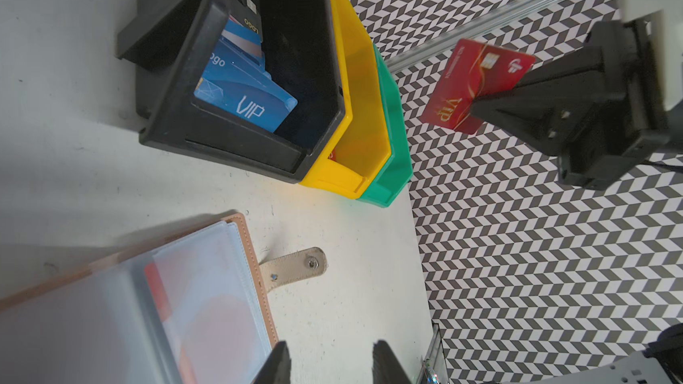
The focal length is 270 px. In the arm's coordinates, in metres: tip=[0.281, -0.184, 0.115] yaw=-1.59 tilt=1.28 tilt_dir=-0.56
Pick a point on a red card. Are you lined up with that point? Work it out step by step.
Red card: at (466, 82)
Spot straight below the gripper: (162, 347)
Gap right in the picture ≈ 0.101 m
Gap up in the picture ≈ 0.179 m
Picture right, in the arm's axes = (cos(yaw), sin(yaw)) = (cos(-1.59), sin(-1.59)) = (-0.019, -1.000)
Picture up, in the arm's axes = (-sin(yaw), cos(yaw)) = (1.000, -0.019)
Move = gap right × picture right + gap up × picture up = 0.101 × (-0.019, -1.000) + 0.179 × (1.000, -0.019) = (0.177, -0.104) m
Goal = tip + move = (0.281, -0.184) + (0.177, -0.104) = (0.458, -0.288) m
Length of the move = √(0.177² + (-0.104)²) = 0.205 m
Lined up (within 0.02 m)? 0.205 ≥ 0.02, so no
